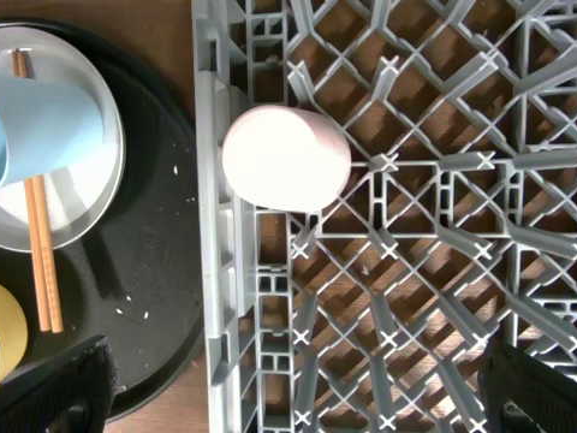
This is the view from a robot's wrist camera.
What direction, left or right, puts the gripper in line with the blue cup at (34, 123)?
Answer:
left
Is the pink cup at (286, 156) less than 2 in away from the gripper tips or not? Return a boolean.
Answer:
False
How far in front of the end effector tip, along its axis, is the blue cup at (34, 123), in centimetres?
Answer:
18.7
